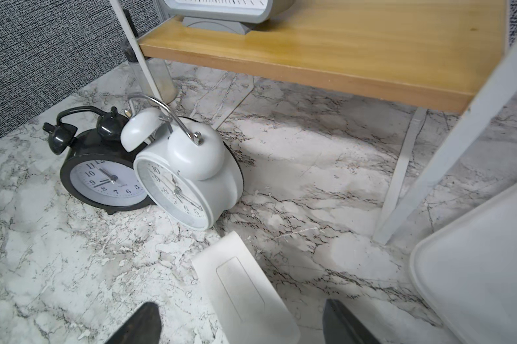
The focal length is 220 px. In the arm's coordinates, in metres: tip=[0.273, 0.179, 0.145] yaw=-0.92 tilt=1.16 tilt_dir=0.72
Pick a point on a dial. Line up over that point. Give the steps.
Dial: pixel (103, 180)
Where the gripper would land: (255, 336)
Error right in the picture ~ -0.190 m
Error up in the picture ~ 0.163 m
Picture right, in the arm's axes = (cos(yaw), sin(yaw)) = (cos(-0.92), sin(-0.92)) = (0.606, -0.796)
Picture up, in the arm's axes = (-sin(yaw), cos(yaw)) = (0.796, 0.606)
Move = error right * picture right + error up * picture up = -0.190 * (0.606, -0.796) + 0.163 * (0.796, 0.606) = (0.015, 0.250) m
Goal = tip + move = (0.273, 0.179) + (0.015, 0.250) = (0.288, 0.429) m
Distance to move = sqrt(0.015**2 + 0.250**2) = 0.250 m
Lined up to begin with (within 0.02 m)? 0.250 >= 0.02, so no
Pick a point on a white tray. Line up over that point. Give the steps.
White tray: pixel (488, 266)
Where the gripper would land: (255, 336)
Error right in the picture ~ 0.210 m
Error up in the picture ~ 0.060 m
Picture right, in the arm's axes = (cos(yaw), sin(yaw)) = (cos(-0.92), sin(-0.92)) = (0.606, -0.796)
Picture up, in the arm's axes = (-sin(yaw), cos(yaw)) = (0.796, 0.606)
Move = error right * picture right + error up * picture up = 0.210 * (0.606, -0.796) + 0.060 * (0.796, 0.606) = (0.175, -0.131) m
Goal = tip + move = (0.273, 0.179) + (0.175, -0.131) = (0.448, 0.048) m
Distance to move = sqrt(0.175**2 + (-0.131)**2) = 0.219 m
Lined up to begin with (within 0.02 m)? 0.219 >= 0.02, so no
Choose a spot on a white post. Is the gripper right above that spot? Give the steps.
White post: pixel (490, 102)
Where the gripper would land: (255, 336)
Error right in the picture ~ 0.126 m
Error up in the picture ~ 0.078 m
Picture right, in the arm's axes = (cos(yaw), sin(yaw)) = (cos(-0.92), sin(-0.92)) = (0.606, -0.796)
Picture up, in the arm's axes = (-sin(yaw), cos(yaw)) = (0.796, 0.606)
Move = error right * picture right + error up * picture up = 0.126 * (0.606, -0.796) + 0.078 * (0.796, 0.606) = (0.138, -0.053) m
Goal = tip + move = (0.273, 0.179) + (0.138, -0.053) = (0.411, 0.126) m
Distance to move = sqrt(0.138**2 + (-0.053)**2) = 0.148 m
Lined up (within 0.02 m)? 0.148 >= 0.02, so no
